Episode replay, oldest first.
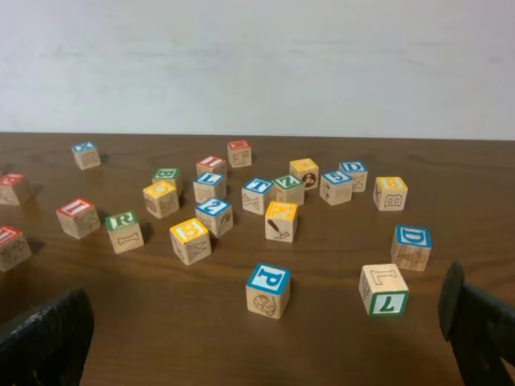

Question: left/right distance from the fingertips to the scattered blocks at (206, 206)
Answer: 6.3 centimeters to the left

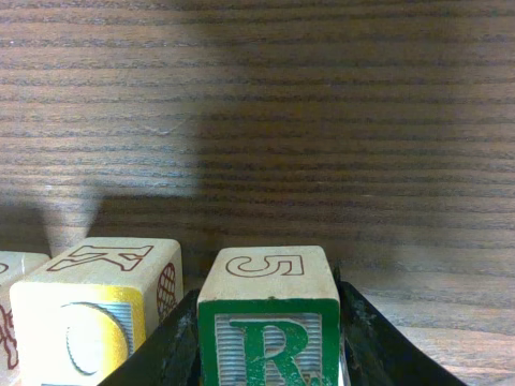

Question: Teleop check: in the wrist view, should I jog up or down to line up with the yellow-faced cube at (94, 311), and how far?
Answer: 1.7 centimeters up

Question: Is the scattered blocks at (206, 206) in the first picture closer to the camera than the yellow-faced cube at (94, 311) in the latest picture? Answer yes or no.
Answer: no

